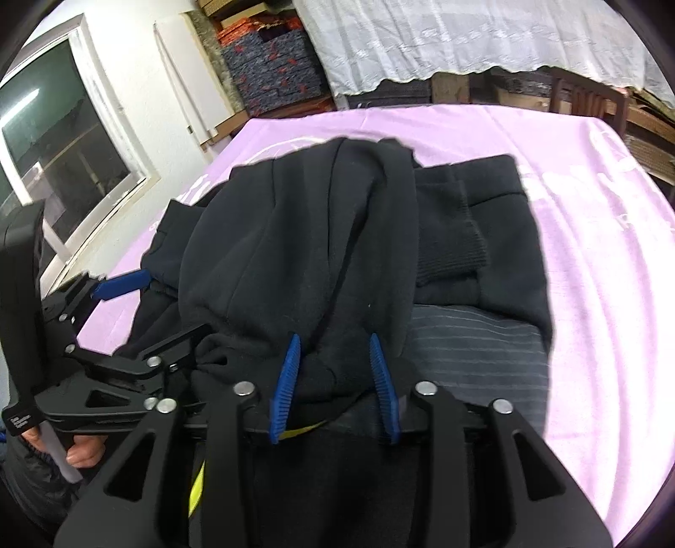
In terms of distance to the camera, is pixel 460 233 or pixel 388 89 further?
pixel 388 89

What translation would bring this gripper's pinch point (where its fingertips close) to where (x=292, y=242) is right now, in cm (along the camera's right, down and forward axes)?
(-2.5, -5.6, 1.7)

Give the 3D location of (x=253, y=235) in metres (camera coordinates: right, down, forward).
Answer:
(-0.056, -0.029, 0.174)

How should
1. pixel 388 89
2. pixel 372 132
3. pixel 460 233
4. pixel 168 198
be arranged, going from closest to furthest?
1. pixel 460 233
2. pixel 372 132
3. pixel 388 89
4. pixel 168 198

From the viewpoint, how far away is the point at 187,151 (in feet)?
3.419

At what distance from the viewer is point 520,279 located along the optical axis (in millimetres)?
117

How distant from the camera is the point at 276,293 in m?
0.135

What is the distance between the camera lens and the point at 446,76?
0.722 meters

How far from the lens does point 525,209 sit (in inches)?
5.45

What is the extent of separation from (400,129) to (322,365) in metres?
0.372

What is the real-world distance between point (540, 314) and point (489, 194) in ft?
0.298

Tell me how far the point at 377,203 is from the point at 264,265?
2.92 inches

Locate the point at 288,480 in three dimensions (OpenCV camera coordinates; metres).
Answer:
(-0.022, 0.097, 0.094)

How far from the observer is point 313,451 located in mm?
103

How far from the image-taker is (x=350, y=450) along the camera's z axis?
3.90 inches

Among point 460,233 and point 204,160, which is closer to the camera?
point 460,233

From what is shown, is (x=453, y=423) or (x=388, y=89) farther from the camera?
(x=388, y=89)

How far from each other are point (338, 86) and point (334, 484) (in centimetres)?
114.0

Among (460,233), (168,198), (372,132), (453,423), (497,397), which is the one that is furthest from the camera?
(168,198)

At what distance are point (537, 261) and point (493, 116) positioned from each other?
35.4cm

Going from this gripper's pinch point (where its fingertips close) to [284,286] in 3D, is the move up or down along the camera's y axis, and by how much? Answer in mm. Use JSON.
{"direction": "up", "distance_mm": 31}

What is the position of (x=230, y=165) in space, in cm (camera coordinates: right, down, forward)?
(-19.4, -20.7, 42.5)

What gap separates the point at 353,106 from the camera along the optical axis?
39.37 inches

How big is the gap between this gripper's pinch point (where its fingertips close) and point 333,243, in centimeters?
5.4

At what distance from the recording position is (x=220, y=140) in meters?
1.163

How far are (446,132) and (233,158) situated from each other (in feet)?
1.257

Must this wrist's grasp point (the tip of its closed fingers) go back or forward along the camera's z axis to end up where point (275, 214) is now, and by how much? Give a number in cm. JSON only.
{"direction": "forward", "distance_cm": 4.5}
